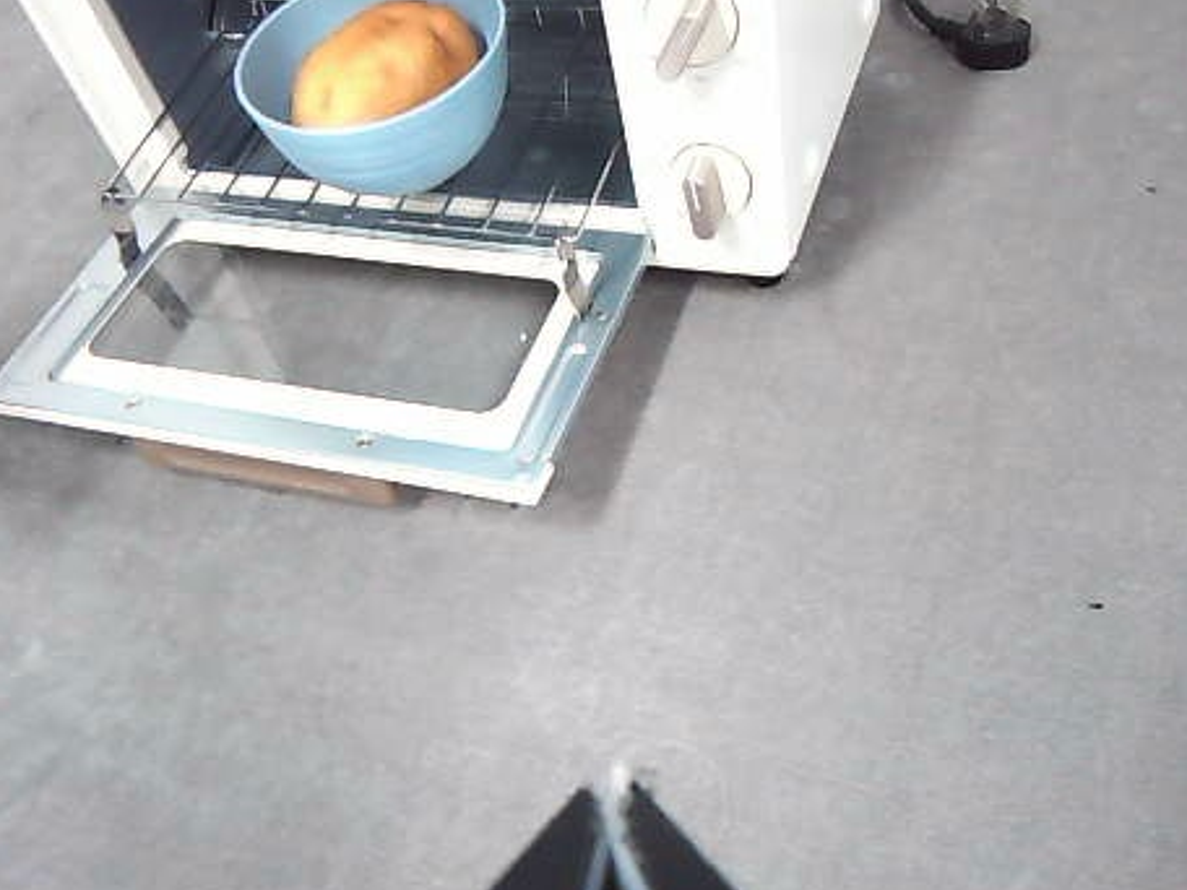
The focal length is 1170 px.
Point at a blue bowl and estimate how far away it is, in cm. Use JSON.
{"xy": [407, 152], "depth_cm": 49.7}
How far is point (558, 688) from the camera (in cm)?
47.7
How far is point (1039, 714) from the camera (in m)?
0.437
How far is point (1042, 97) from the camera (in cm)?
62.1
